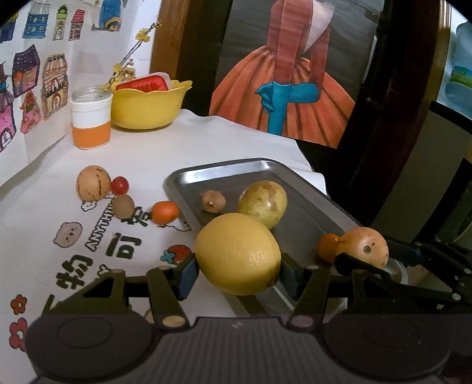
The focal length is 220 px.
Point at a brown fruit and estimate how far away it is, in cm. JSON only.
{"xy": [362, 243], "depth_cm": 15.9}
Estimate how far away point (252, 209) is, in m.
0.220
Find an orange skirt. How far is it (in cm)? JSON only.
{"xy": [320, 122], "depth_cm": 83.8}
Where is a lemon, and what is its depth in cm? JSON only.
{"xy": [236, 252], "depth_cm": 12.8}
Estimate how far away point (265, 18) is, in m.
0.563
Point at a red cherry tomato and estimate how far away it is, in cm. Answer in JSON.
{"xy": [120, 185], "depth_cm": 24.2}
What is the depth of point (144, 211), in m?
0.240
